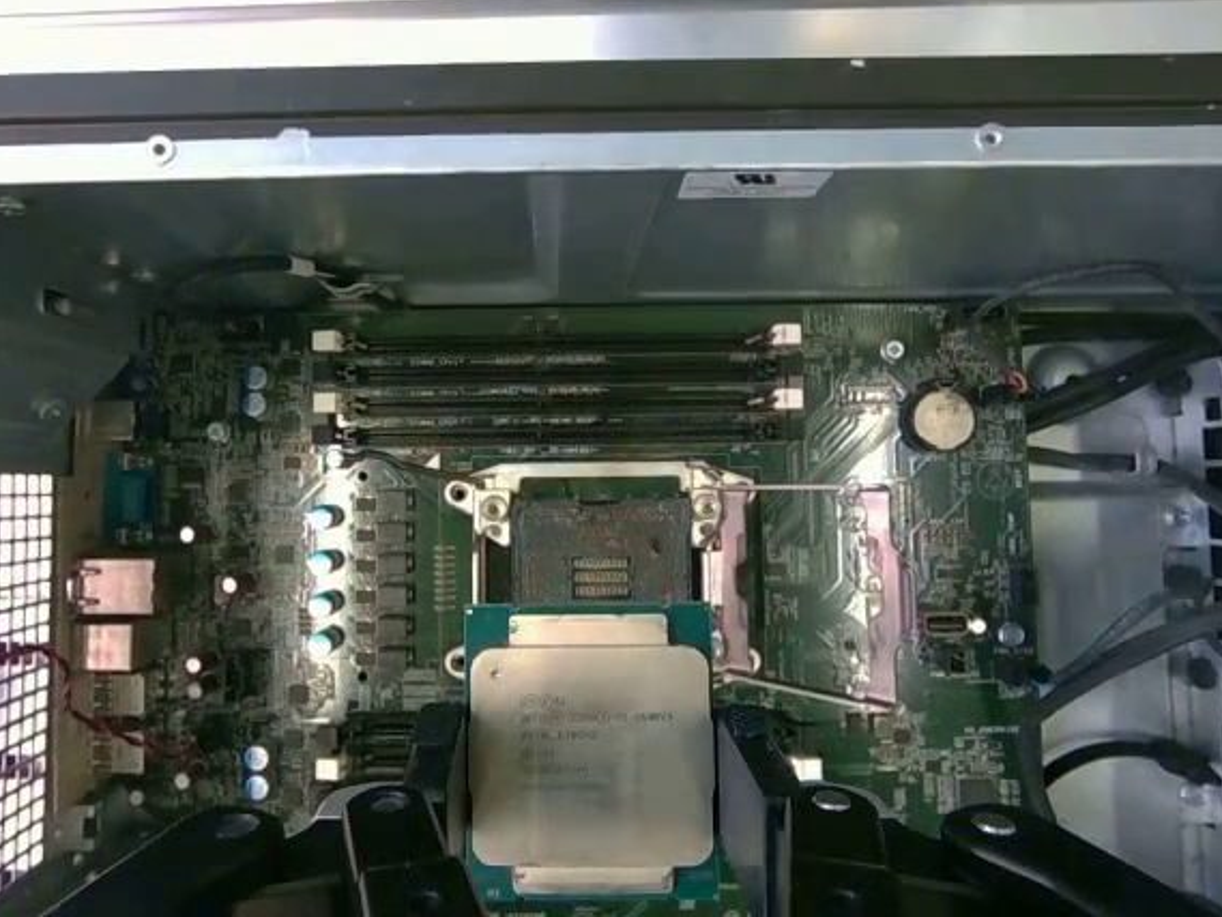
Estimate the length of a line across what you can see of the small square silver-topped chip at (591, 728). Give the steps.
Actual span ≈ 3.9 cm
Opposite edges: (591, 649), (591, 870)
Apparent span = 870 - 649 = 221 px
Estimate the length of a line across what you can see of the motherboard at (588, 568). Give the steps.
Actual span ≈ 30.0 cm
Opposite edges: (78, 568), (1029, 568)
Apparent span = 1029 - 78 = 951 px
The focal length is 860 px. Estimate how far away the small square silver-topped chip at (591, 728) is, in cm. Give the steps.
Distance = focal length · actual span / apparent span = 860 · 3.9 / 221 = 15.2 cm
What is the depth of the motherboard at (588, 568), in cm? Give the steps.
Distance = focal length · actual span / apparent span = 860 · 30.0 / 951 = 27.1 cm
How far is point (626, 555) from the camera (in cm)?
27.9
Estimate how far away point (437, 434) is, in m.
0.285
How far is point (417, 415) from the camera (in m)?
0.286
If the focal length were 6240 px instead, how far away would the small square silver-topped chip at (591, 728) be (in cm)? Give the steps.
Distance = focal length · actual span / apparent span = 6240 · 3.9 / 221 = 110.1 cm
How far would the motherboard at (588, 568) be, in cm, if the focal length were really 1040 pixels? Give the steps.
Distance = focal length · actual span / apparent span = 1040 · 30.0 / 951 = 32.8 cm
